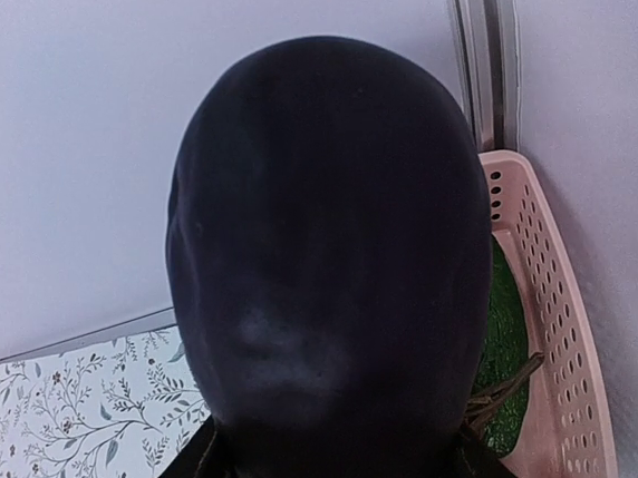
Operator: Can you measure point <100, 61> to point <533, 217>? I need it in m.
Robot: 0.29
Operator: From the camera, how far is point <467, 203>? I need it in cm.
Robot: 6
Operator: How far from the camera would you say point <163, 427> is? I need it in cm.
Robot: 31
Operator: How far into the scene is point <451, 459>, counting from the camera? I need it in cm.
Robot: 7
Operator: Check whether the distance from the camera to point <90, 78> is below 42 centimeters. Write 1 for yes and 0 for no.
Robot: 1
